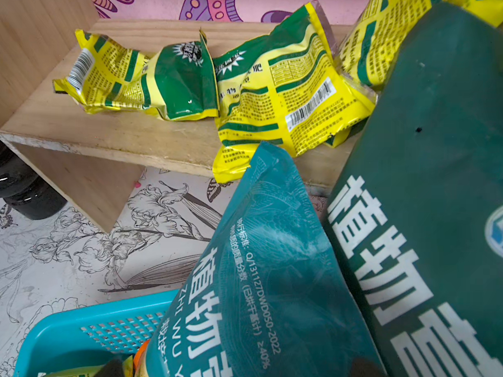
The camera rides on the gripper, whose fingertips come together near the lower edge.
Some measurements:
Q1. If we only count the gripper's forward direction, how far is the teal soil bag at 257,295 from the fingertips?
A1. 6.1 cm

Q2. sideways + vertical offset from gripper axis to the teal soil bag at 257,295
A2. right: 0.9 cm, then down: 2.1 cm

